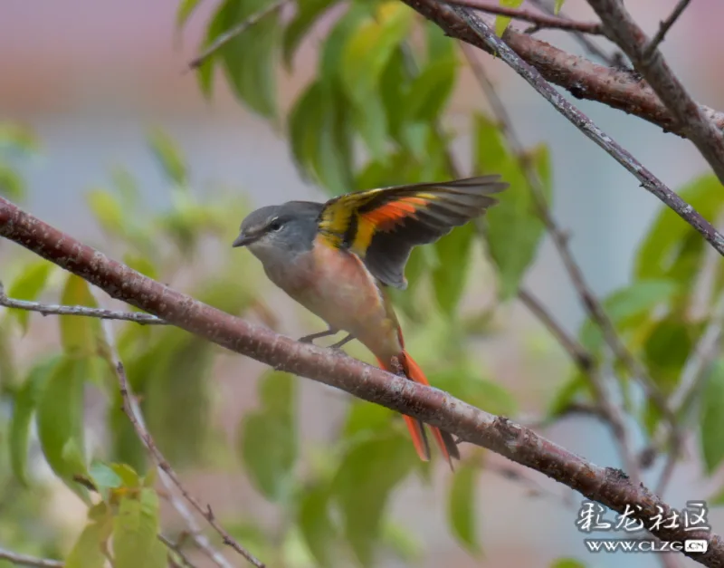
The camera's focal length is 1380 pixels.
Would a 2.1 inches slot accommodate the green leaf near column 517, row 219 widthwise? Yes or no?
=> yes
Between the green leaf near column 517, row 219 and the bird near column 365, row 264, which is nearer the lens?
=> the bird
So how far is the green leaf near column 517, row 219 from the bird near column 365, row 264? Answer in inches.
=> 5.2 inches
